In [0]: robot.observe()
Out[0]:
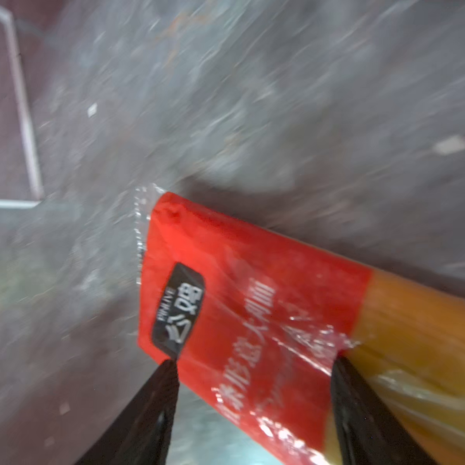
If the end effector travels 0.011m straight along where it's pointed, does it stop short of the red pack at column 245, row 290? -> Yes.
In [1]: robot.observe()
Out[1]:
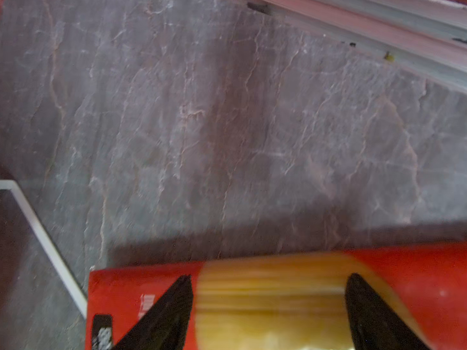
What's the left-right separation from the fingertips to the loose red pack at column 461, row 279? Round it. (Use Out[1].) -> 0.08m to the right.
